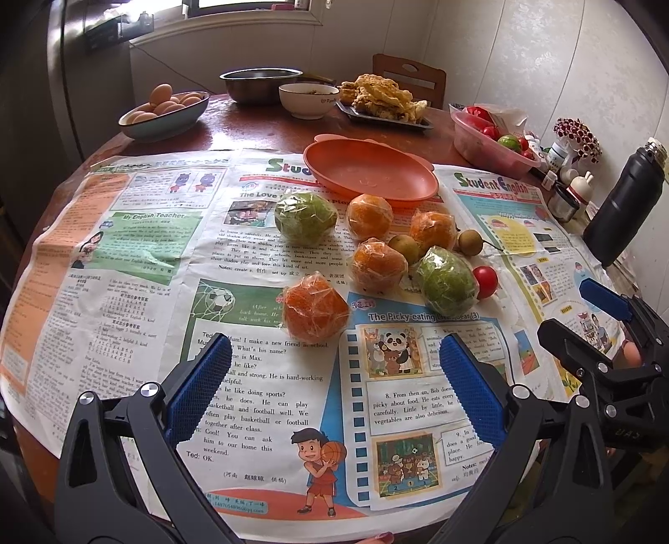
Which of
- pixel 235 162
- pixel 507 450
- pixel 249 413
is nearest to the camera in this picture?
pixel 507 450

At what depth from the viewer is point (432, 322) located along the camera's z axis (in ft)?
0.603

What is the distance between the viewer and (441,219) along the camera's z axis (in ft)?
0.670

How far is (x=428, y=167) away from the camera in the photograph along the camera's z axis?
299mm

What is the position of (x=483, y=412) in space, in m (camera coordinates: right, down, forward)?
(0.050, 0.048, 0.066)

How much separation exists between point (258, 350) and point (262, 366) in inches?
0.45

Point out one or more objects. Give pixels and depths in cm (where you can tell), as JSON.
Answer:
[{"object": "black flask", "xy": [623, 209]}, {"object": "white bowl", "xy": [308, 100], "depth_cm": 37.2}, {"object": "empty orange plate", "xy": [368, 171], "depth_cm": 30.6}, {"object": "red tomato", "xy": [485, 281], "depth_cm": 19.1}, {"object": "steel bowl", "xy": [259, 84], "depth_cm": 40.1}]

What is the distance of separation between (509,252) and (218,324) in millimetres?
310

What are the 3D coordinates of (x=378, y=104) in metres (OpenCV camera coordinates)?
(0.094, -0.345, 0.462)

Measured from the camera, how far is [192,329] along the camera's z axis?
15.2cm

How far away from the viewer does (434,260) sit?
182 mm

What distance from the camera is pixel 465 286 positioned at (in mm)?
164

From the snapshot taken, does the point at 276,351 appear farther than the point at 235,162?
No

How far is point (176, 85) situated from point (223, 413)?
4.343 ft

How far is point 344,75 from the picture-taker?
106.1 centimetres

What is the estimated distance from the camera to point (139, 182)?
24.6cm

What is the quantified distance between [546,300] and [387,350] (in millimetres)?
214

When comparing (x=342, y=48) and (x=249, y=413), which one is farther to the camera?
(x=342, y=48)
